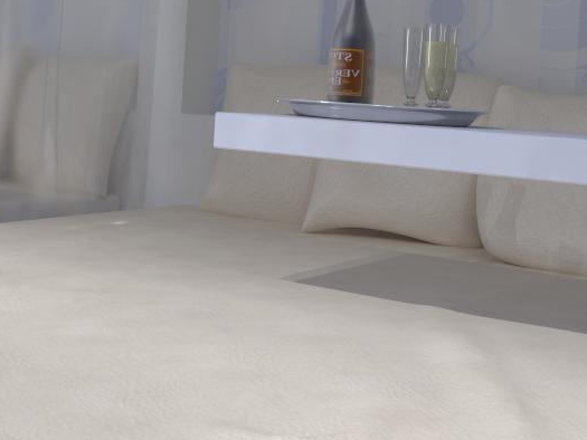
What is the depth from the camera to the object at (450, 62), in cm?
182.2
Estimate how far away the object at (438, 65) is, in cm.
176.6
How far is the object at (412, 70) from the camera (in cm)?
185.9
